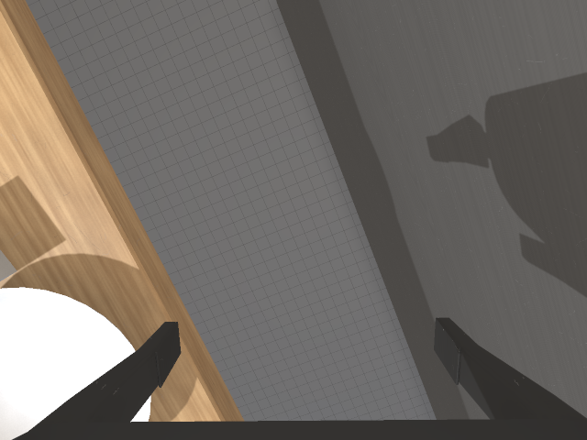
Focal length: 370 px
| depth reading for pixel [312, 320] (millimetres) | 1091 |
| front-most of pixel [341, 301], the bowl seen at [51, 355] | bowl seen at [51, 355] |
| Euclidean the bowl seen at [51, 355]–pixel [369, 268] (millimetres) | 891 |
| pixel [388, 315] z distance from camera (millimetres) | 1086 |
| pixel [76, 82] camera range (millimetres) | 944 |
| pixel [79, 0] depth estimate (millimetres) | 900 |
| pixel [369, 268] camera range (millimetres) | 1052 |
| distance from camera to pixel [459, 306] (millimetres) | 315 |
